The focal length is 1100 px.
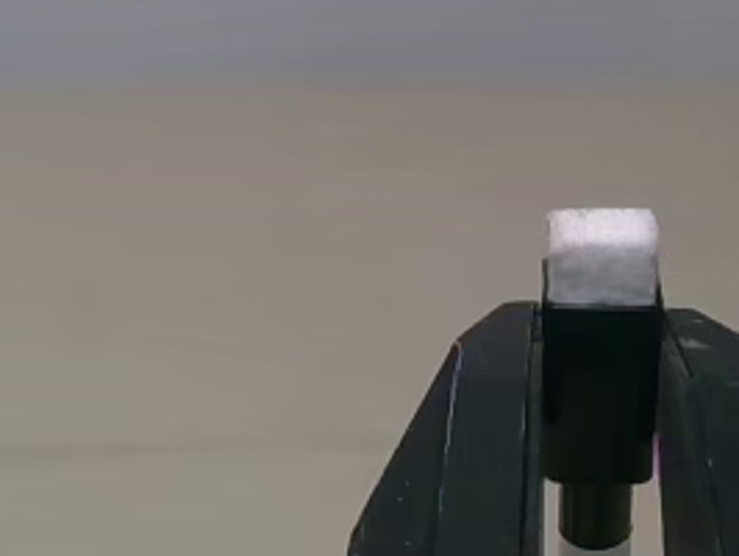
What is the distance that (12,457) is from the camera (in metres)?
0.48

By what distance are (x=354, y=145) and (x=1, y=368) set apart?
0.39m

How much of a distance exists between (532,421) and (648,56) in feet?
4.10

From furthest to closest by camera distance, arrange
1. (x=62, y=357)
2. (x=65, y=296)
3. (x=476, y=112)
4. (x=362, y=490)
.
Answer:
(x=476, y=112) > (x=65, y=296) > (x=62, y=357) > (x=362, y=490)

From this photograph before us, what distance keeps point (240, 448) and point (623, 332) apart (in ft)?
1.23

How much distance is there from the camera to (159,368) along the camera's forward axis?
0.55 meters

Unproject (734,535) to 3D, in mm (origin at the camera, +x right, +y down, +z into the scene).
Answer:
(29, 20, 85)

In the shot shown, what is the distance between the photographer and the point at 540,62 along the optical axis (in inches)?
50.54

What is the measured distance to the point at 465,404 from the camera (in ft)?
0.34

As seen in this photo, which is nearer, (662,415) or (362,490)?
(662,415)

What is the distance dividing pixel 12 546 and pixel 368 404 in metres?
0.16

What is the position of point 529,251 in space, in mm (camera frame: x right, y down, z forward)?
(97, -16, 658)

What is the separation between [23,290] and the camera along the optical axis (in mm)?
640

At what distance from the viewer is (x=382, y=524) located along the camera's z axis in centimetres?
8.9

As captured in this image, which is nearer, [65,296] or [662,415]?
[662,415]

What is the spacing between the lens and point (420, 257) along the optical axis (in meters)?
0.66

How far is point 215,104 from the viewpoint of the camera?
3.360 feet

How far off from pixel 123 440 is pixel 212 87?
65.1 cm

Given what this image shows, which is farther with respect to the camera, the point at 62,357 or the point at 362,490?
the point at 62,357

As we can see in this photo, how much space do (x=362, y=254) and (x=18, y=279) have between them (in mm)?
199

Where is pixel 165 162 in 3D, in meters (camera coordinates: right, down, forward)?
(-0.154, -0.088, 0.858)

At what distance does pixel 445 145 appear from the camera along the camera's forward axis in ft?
2.85

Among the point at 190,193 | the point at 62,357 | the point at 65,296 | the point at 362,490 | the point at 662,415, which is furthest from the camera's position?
the point at 190,193
